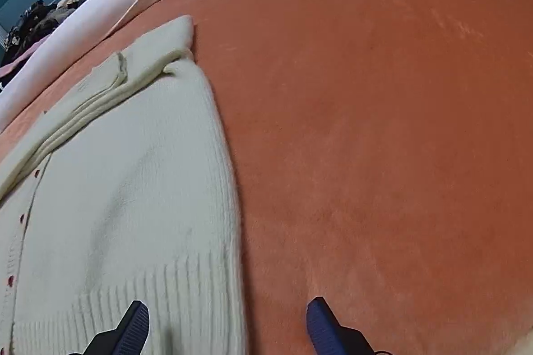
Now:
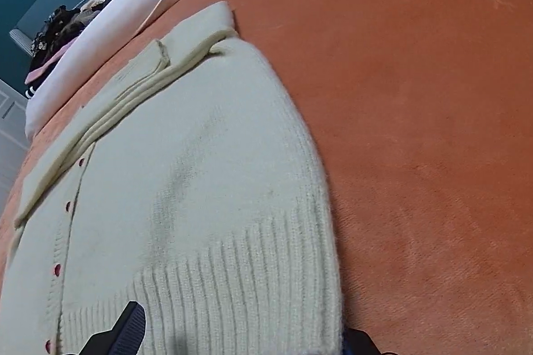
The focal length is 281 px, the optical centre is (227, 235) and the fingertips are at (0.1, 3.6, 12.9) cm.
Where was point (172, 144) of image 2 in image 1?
[113, 169]
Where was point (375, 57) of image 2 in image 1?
[318, 90]
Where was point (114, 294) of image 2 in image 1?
[57, 312]
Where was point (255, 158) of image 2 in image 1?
[178, 195]
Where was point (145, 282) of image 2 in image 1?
[82, 304]
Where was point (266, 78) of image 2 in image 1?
[205, 110]
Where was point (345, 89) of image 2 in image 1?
[279, 126]
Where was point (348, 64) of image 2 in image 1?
[289, 97]
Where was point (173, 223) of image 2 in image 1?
[107, 251]
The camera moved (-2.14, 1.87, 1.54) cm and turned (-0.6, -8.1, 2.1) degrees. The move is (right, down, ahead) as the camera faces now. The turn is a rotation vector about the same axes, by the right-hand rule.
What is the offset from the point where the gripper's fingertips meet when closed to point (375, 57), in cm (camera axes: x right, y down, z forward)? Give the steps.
Same point in image 1: (318, 90)
Lens distortion: too large to triangulate
Depth ≈ 15.3 cm
Right of the camera ≈ 10.9 cm
Down from the camera ≈ -13.1 cm
Offset = (right, down, depth) − fingertips = (10.9, -13.1, 15.3) − (0.1, 3.6, 12.9) = (10.8, -16.7, 2.4) cm
Is that point where the fingertips would close? no
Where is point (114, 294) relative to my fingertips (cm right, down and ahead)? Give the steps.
Same point in image 1: (57, 312)
Lens distortion: too large to triangulate
Depth ≈ 17.1 cm
Right of the camera ≈ -7.4 cm
Down from the camera ≈ 3.9 cm
Offset = (right, down, depth) − fingertips = (-7.4, 3.9, 17.1) − (0.1, 3.6, 12.9) = (-7.5, 0.3, 4.2) cm
Is that point where the fingertips would close? no
